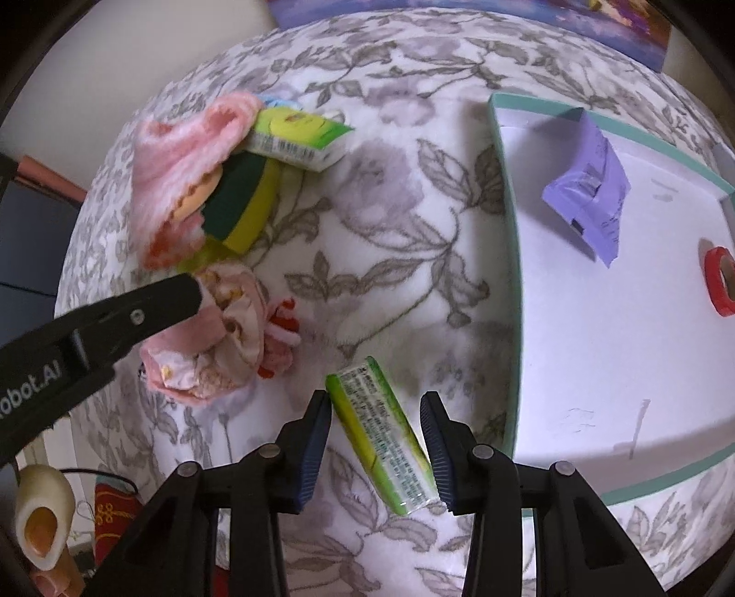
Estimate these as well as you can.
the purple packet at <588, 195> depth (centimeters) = 8.9
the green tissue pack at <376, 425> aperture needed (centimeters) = 2.6
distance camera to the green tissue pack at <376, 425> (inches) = 4.5
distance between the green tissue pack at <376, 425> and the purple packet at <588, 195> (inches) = 5.5
